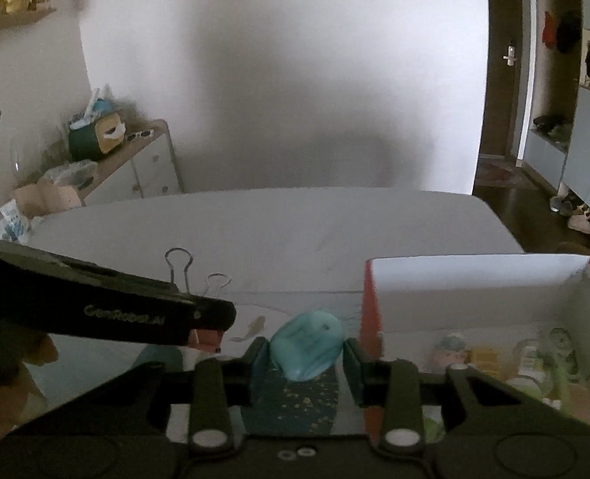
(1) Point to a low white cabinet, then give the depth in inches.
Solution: (139,171), 38.5 inches
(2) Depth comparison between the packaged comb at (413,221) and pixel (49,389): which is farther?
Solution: I can't tell, because I don't see any packaged comb.
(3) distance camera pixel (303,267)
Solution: 17.1 inches
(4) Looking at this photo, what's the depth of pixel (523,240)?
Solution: 61.9 inches
